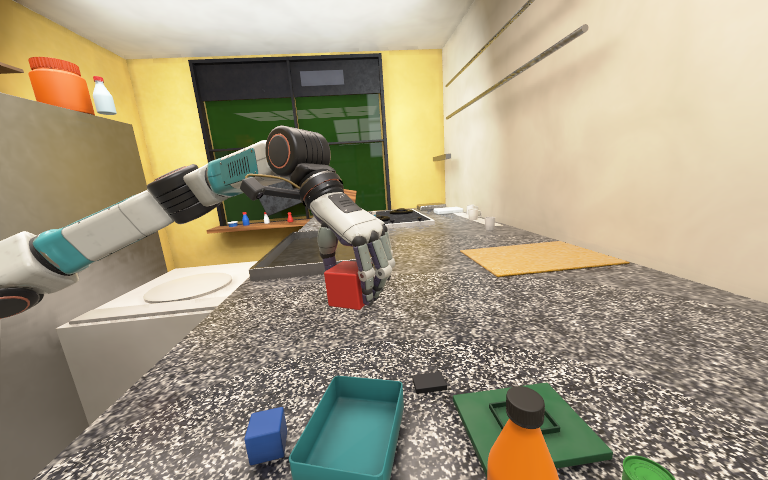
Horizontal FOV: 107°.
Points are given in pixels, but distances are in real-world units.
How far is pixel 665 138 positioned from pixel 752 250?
0.45m

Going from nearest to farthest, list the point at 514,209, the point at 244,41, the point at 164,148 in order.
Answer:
the point at 514,209
the point at 244,41
the point at 164,148

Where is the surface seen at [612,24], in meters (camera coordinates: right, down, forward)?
(0.957, -0.903, 1.206)

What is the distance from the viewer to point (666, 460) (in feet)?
1.29

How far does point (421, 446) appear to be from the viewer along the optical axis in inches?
17.30

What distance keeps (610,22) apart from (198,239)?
4.01 m

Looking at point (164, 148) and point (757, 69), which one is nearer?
point (757, 69)

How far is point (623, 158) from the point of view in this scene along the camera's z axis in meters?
1.21

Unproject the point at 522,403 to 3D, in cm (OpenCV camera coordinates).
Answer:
(11.7, 13.8, 24.4)

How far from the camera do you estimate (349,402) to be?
53.3 centimetres

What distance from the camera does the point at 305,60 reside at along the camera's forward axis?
3.12 metres

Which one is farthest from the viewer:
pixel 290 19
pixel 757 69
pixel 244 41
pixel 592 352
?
pixel 244 41

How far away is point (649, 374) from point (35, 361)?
186.6cm

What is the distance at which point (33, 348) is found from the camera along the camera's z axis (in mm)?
1053

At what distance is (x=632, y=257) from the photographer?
1.21 meters

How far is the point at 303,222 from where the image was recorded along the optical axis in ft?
10.56

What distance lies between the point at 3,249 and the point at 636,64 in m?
1.89

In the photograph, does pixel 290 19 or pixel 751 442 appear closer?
pixel 751 442

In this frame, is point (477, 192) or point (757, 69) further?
point (477, 192)

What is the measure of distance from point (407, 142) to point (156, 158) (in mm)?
2868

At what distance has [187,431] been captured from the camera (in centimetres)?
49.7

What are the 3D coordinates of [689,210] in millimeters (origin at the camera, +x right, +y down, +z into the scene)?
(1047, -101, 987)

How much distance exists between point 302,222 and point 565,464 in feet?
10.15
